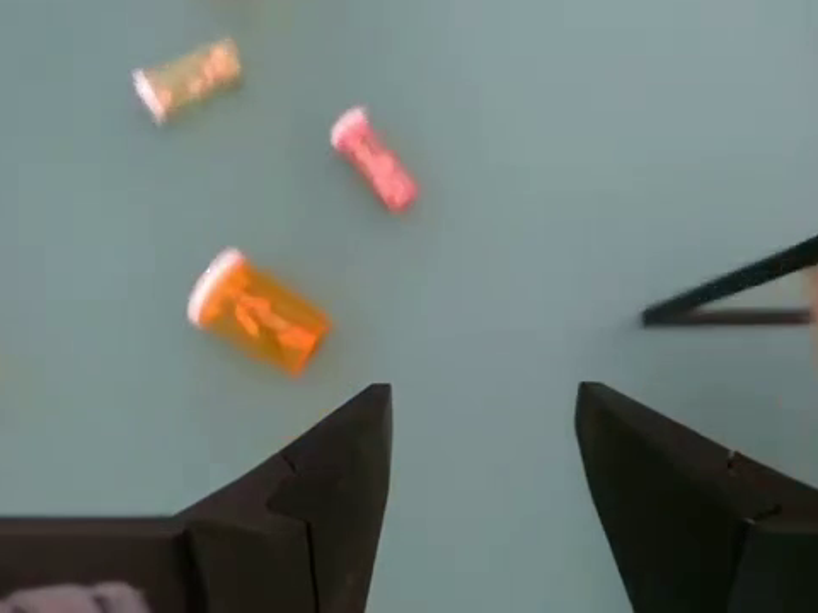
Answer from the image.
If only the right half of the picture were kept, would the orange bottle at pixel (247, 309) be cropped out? yes
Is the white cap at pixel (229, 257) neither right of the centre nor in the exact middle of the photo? yes
